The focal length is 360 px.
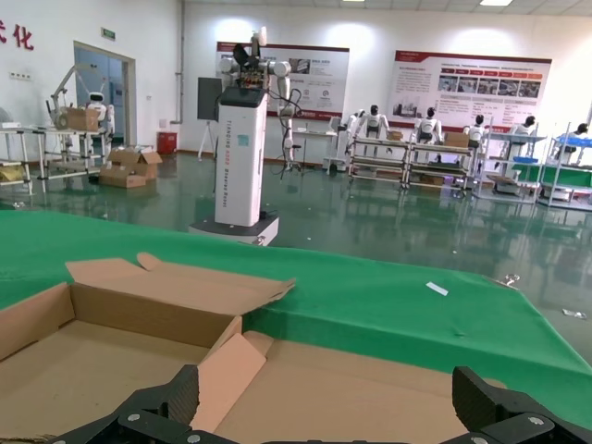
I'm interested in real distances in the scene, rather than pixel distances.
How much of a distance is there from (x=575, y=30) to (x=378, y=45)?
9.782 ft

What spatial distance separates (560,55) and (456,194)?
2735mm

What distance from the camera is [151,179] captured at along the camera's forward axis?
5170 mm

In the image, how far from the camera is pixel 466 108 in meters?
6.040

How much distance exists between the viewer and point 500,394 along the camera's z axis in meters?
0.125

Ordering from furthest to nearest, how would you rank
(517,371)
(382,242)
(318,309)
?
(382,242) > (318,309) > (517,371)

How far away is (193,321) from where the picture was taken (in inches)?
18.00

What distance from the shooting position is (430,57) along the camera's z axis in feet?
19.652

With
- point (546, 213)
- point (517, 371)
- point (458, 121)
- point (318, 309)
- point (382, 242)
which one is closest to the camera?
point (517, 371)

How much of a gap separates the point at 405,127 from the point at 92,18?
16.852ft

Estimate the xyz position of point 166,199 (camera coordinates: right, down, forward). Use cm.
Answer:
(-155.9, -29.6, 430.8)

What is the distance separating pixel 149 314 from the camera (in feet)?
1.543

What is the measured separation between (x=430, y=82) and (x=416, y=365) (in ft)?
21.356

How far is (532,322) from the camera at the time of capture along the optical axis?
1.860 ft

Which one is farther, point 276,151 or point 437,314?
point 276,151

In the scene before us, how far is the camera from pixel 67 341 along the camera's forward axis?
17.51 inches

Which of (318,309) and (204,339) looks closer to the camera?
(204,339)

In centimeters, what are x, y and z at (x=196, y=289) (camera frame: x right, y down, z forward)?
(-16.0, 10.4, 57.2)

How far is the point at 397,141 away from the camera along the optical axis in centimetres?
573.6

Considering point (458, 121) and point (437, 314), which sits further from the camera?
point (458, 121)

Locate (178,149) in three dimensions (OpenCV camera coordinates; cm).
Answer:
(-236.6, -148.8, 719.3)

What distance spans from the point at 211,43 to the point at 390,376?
7.259 metres

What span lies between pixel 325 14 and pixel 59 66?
13.706 feet
